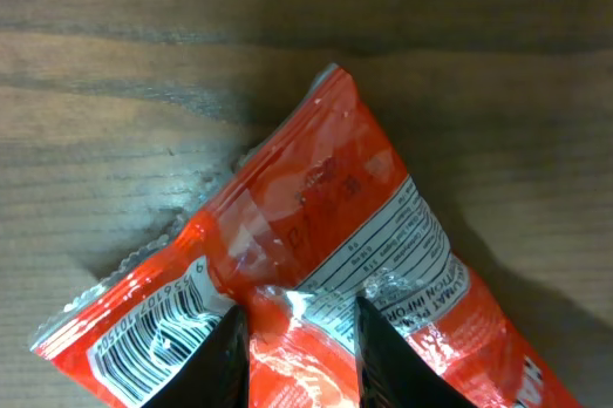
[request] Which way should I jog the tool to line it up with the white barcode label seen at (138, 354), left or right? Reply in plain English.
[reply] That's left.
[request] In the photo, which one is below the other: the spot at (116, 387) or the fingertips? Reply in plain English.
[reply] In the photo, the spot at (116, 387) is below the fingertips.
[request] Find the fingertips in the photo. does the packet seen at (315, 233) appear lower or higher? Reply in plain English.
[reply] The packet seen at (315, 233) is higher in the photo.
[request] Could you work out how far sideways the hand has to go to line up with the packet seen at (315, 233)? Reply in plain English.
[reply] It comes to 0.006 metres to the right.
